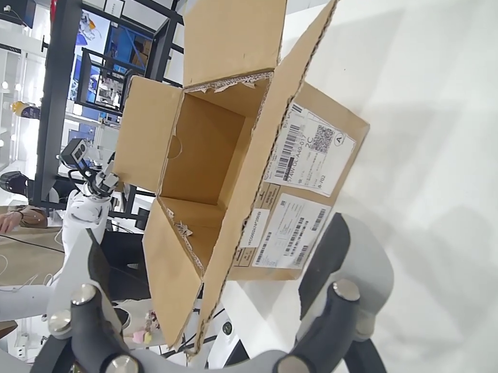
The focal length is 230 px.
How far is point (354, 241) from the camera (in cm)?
8.4
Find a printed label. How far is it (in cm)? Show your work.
Location: (309, 157)
Edges: (293, 186), (325, 121)
Apparent size = sqrt((325 - 293)**2 + (186 - 121)**2) = 72 px
True size ~ 8.1 cm
Depth = focal length * true size / apparent size = 230 * 8.1 / 72 = 25.9 cm
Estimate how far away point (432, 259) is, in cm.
21.2
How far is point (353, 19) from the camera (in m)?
0.326
